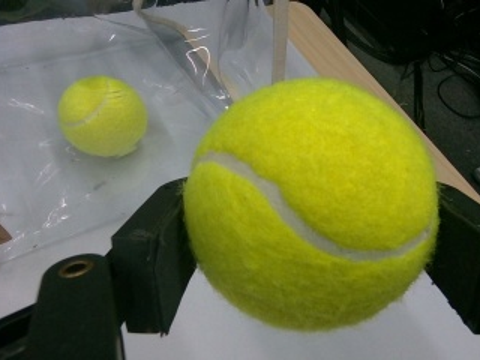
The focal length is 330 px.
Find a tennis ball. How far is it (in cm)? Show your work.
Position in the image: (101, 107)
Endpoints: (102, 75), (102, 155)
Size in pixels = 155 - 75 = 80 px
Real size ≈ 6.3 cm
Depth = focal length * real size / size in pixels = 330 * 6.3 / 80 = 26.0 cm
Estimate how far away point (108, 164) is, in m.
0.290
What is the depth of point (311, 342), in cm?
24.7
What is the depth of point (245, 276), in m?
0.067
